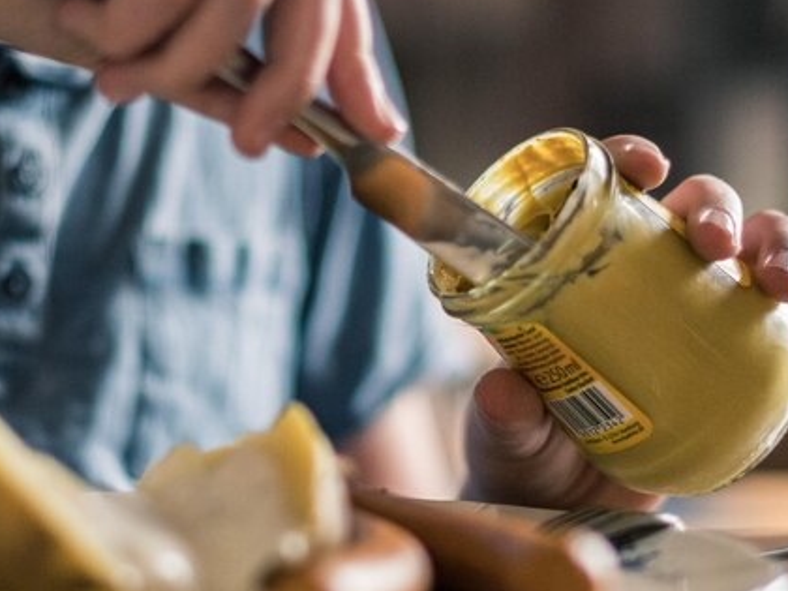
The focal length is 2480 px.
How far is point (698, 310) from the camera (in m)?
0.71
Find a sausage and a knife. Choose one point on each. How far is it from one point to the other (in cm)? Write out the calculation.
Sausage: at (500, 554), depth ≈ 58.5 cm
Knife: at (402, 188), depth ≈ 69.9 cm
Offset in the image plane ≈ 9.7 cm
Depth offset = 69.9 - 58.5 = 11.4 cm
Straight-line distance = √(offset in the image plane² + depth offset²) = √(9.7² + 11.4²) = 15.0 cm
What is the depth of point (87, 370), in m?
0.97
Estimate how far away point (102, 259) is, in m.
0.99
